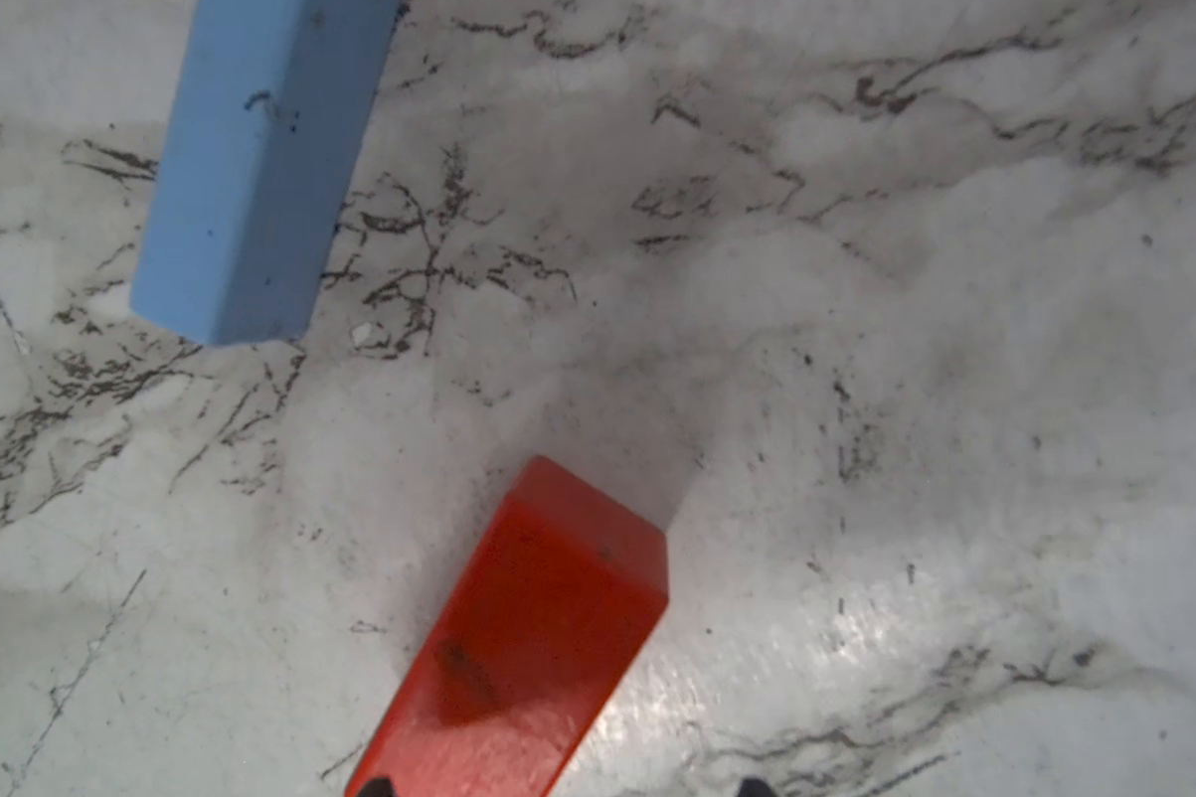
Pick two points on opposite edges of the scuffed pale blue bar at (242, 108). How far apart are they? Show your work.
Actual size ≈ 2.9 cm
Endpoints: (175, 93), (363, 135)
Size in pixels = √((363 − 175)² + (135 − 93)²) = 193 px
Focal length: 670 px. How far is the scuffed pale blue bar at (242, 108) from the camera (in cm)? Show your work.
Distance from the camera = focal length × actual size / size in pixels = 670 × 2.9 / 193 = 10.1 cm
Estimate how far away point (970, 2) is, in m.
0.105
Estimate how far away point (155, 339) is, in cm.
13.3
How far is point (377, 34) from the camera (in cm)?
11.1
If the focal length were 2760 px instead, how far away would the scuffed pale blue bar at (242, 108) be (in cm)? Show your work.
Distance from the camera = focal length × actual size / size in pixels = 2760 × 2.9 / 193 = 41.5 cm
